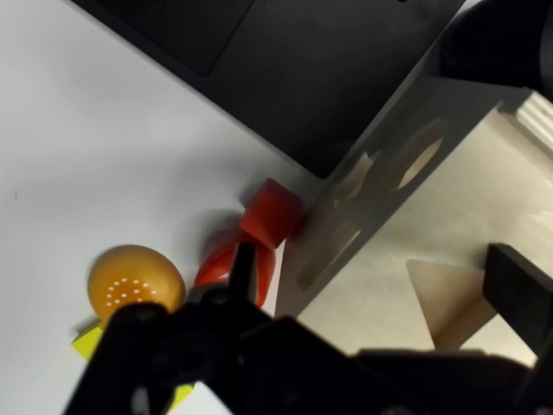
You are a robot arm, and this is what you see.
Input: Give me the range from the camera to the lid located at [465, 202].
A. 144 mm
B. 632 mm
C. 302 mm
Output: A.
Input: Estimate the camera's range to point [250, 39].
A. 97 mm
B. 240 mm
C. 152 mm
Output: B.
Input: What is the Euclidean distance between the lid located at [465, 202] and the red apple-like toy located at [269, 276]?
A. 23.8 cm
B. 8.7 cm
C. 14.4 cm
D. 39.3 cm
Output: C.
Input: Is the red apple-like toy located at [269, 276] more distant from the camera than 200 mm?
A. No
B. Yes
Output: B.
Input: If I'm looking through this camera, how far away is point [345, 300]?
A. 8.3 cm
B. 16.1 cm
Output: B.
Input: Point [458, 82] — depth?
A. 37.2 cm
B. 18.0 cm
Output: B.
